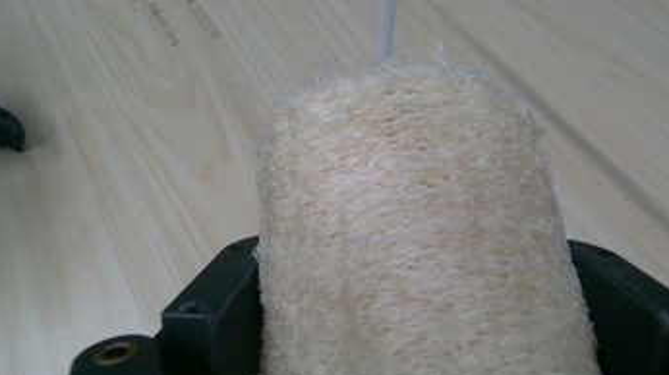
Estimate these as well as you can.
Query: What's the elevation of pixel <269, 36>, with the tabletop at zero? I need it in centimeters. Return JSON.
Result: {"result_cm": 0.0}
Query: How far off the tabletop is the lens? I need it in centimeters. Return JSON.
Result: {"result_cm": 18.2}
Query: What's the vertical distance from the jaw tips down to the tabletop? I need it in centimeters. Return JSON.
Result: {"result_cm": 8.1}
